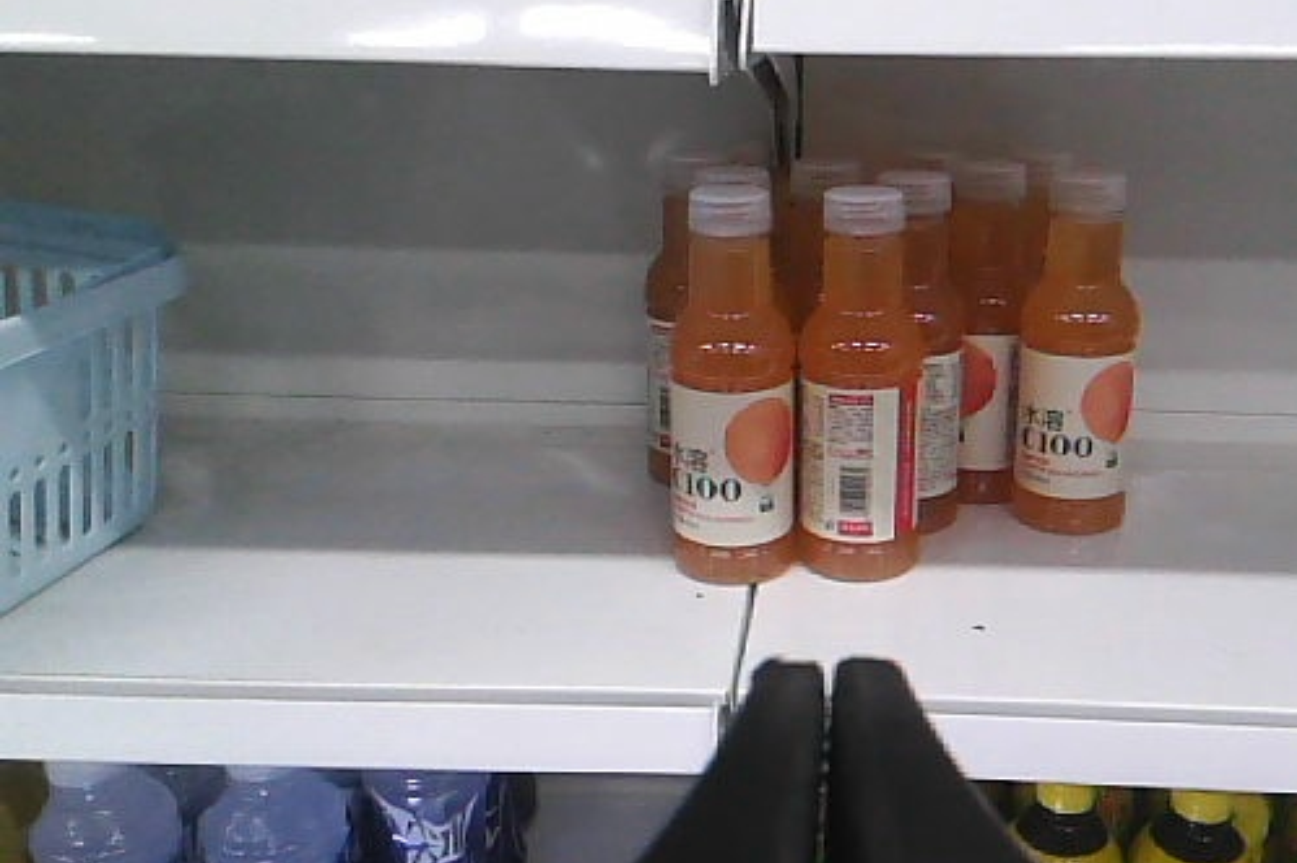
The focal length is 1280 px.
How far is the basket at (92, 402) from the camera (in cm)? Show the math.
Physical span ~ 18.2 cm
Edge pixels: (92, 214), (92, 554)
Apparent span = 554 - 214 = 340 px
Distance = focal length * physical span / apparent span = 1280 * 18.2 / 340 = 68.5 cm
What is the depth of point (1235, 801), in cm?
66.5
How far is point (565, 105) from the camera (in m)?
0.812
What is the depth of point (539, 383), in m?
0.869
